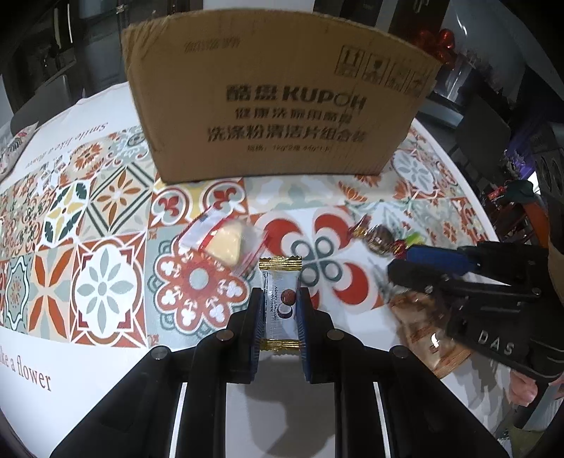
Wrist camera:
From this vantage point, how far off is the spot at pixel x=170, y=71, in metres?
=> 0.089
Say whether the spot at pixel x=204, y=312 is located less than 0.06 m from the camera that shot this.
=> nope
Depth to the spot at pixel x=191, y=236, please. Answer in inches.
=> 6.1
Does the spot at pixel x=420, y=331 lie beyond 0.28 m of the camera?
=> nope
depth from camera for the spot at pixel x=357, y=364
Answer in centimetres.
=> 6.1
